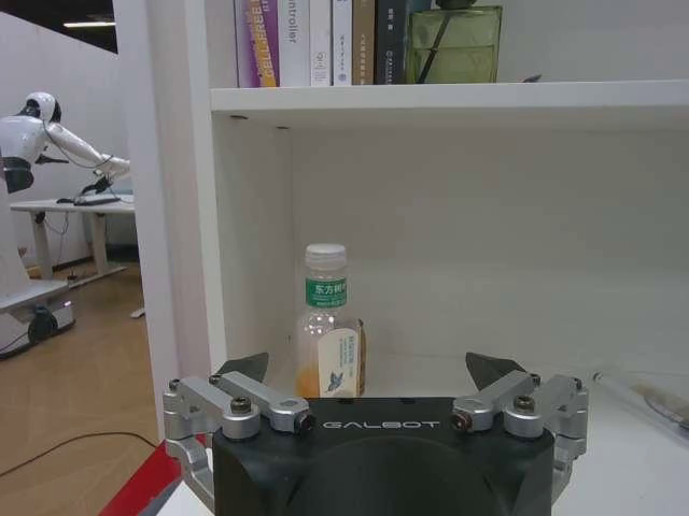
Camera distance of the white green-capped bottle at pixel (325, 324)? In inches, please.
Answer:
Around 16.1 in
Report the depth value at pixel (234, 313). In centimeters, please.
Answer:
Around 43.1 cm
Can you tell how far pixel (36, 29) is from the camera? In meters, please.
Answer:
Around 3.411 m
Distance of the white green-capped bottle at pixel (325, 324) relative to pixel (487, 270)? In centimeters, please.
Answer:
Around 28.9 cm
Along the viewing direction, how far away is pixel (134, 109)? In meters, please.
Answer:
Around 0.626 m
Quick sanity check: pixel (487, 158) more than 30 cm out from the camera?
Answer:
Yes
